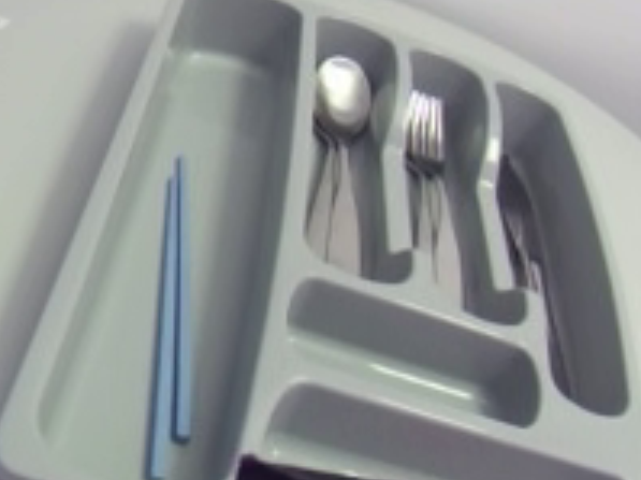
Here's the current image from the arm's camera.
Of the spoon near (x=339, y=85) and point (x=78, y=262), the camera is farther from the spoon near (x=339, y=85).
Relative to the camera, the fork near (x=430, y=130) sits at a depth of 19.2 inches.
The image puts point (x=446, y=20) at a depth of 28.7 inches.
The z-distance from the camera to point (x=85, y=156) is 15.1 inches.
